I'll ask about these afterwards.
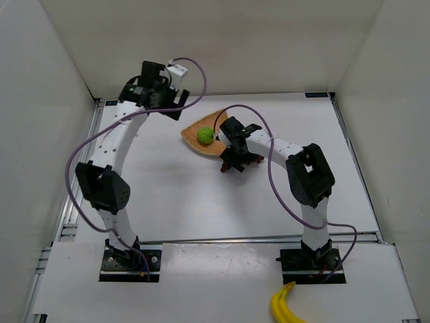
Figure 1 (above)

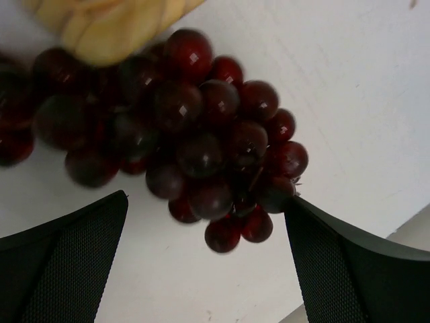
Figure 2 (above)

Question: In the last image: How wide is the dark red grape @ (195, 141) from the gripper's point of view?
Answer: 18 millimeters

